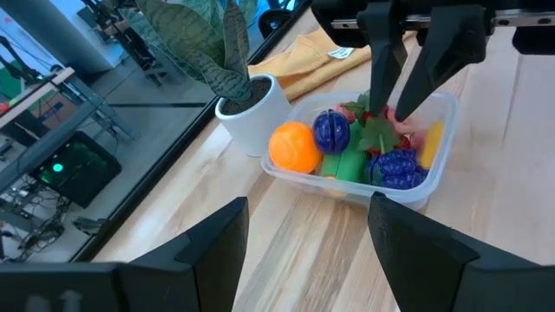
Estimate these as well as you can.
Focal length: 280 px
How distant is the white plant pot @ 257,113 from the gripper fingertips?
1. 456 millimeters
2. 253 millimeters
2.

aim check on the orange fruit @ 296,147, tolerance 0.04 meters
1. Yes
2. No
1.

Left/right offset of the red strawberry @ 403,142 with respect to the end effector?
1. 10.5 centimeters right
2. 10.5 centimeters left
1.

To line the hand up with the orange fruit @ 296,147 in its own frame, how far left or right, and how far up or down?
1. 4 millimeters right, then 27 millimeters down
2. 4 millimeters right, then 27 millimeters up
1.

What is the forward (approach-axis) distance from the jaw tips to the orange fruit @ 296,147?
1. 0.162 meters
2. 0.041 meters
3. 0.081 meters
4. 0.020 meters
1.

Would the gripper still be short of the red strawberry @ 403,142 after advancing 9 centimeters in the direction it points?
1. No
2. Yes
2.

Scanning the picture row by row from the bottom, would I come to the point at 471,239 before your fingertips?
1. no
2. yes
2.

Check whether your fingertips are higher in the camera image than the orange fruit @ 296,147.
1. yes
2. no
2.

